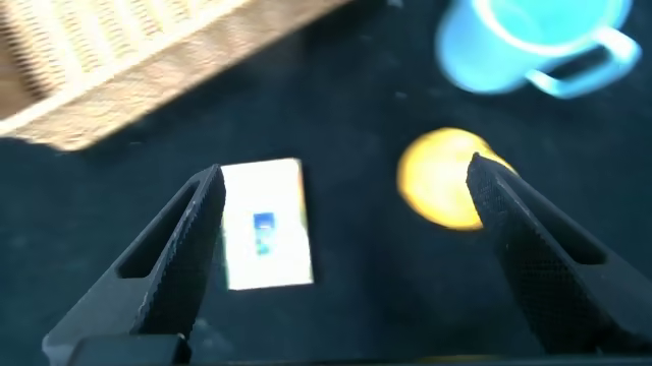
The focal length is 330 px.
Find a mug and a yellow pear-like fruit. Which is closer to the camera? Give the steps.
Mug: pixel (505, 40), depth ≈ 18.2 cm
Yellow pear-like fruit: pixel (435, 159), depth ≈ 22.2 cm
Compare the depths: 18.2 < 22.2
Closer: mug
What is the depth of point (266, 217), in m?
0.26
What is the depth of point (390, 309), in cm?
26.4
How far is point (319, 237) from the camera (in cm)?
27.0
